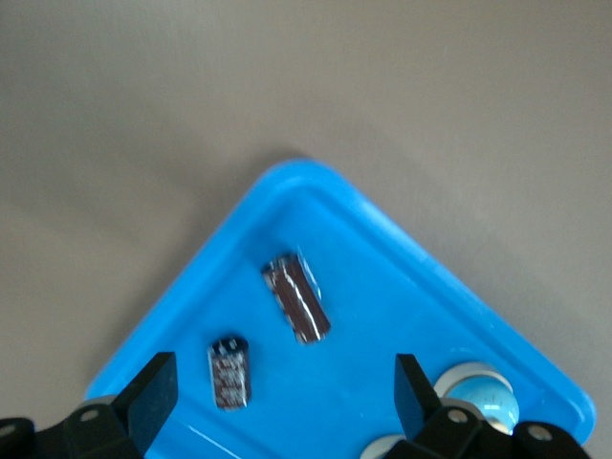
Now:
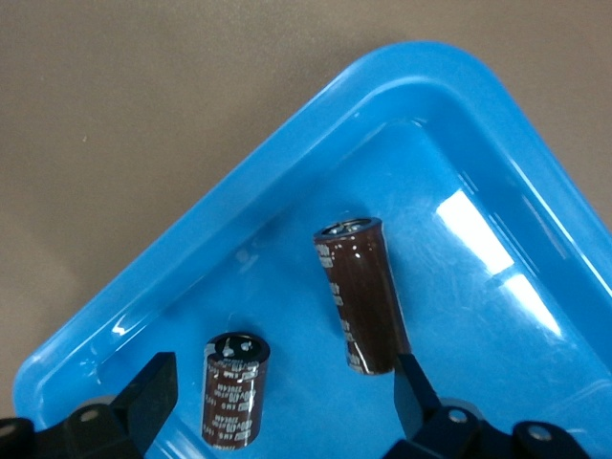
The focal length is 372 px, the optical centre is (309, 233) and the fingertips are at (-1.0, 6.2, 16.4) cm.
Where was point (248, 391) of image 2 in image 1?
[239, 371]
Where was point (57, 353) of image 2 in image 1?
[111, 372]
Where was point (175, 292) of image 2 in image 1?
[181, 319]
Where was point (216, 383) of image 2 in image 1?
[219, 370]
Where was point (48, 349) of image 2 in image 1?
[104, 371]
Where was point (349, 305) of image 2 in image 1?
[288, 307]
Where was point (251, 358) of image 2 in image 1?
[238, 350]
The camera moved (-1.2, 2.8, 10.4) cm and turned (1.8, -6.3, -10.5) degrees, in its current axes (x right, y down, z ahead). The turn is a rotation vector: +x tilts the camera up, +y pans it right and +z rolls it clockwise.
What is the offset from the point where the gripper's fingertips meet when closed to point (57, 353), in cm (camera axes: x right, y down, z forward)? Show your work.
In image 1: (111, 372)
Lens distortion: small
Corrected for the turn = (111, 372) rotated by (-1.8, 6.3, 10.5) degrees = (137, 344)
Disparity in x = 137 - 57 = 80 px
Pixels from centre = 137 - 309 = -172 px
Depth = (focal length · move right - pixels from centre · move ahead) / disparity = (372 · (-1.2) - (-172) · 10.4) / 80 = (-446.4 - (-1788.8)) / 80 = 1342.4 / 80 = 16.8 cm
Right of the camera = (x - centre x) · depth / focal length = (57 - 309) · 16.8 / 372 = -11.4 cm
Down from the camera = (y - centre y) · depth / focal length = (353 - 233) · 16.8 / 372 = 5.4 cm
From the fingertips = (right, down, depth) - fingertips = (-11.4, 5.4, 16.8) - (-1.0, 6.2, 16.4) = (-10.4, -0.8, 0.4) cm
Between the fingers? no
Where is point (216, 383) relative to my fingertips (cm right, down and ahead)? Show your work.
In image 1: (219, 370)
Lens distortion: small
Corrected for the turn = (219, 370) rotated by (-1.8, 6.3, 10.5) degrees = (236, 365)
Disparity in x = 236 - 216 = 20 px
Pixels from centre = 236 - 309 = -73 px
Depth = (focal length · move right - pixels from centre · move ahead) / disparity = (372 · (-1.2) - (-73) · 10.4) / 20 = (-446.4 - (-759.2)) / 20 = 312.8 / 20 = 15.6 cm
Right of the camera = (x - centre x) · depth / focal length = (216 - 309) · 15.6 / 372 = -3.9 cm
Down from the camera = (y - centre y) · depth / focal length = (383 - 233) · 15.6 / 372 = 6.3 cm
From the fingertips = (right, down, depth) - fingertips = (-3.9, 6.3, 15.6) - (-1.0, 6.2, 16.4) = (-2.9, 0.1, -0.8) cm
Between the fingers? maybe
